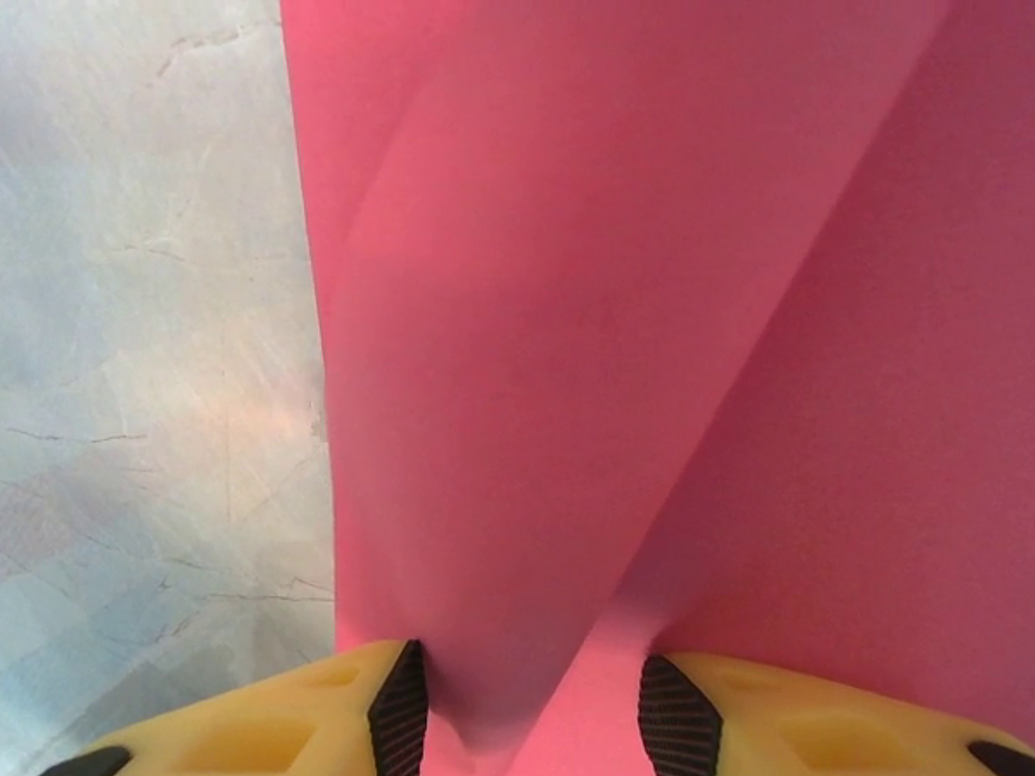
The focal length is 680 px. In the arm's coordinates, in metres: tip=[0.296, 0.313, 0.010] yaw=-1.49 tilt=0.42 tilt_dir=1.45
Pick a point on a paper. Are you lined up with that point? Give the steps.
Paper: pixel (560, 346)
Where the gripper would land: (545, 673)
Gap right in the picture ≈ 0.003 m
Gap up in the picture ≈ 0.046 m
Picture right, in the arm's axes = (cos(yaw), sin(yaw)) = (cos(-1.49), sin(-1.49)) = (0.081, -0.997)
Picture up, in the arm's axes = (-sin(yaw), cos(yaw)) = (0.997, 0.081)
Move = gap right * picture right + gap up * picture up = 0.003 * (0.081, -0.997) + 0.046 * (0.997, 0.081) = (0.046, 0.001) m
Target = tip + move = (0.296, 0.313) + (0.046, 0.001) = (0.342, 0.314) m
Length of the move = sqrt(0.046^2 + 0.001^2) = 0.046 m
Lined up (within 0.02 m)? 0.046 >= 0.02, so no
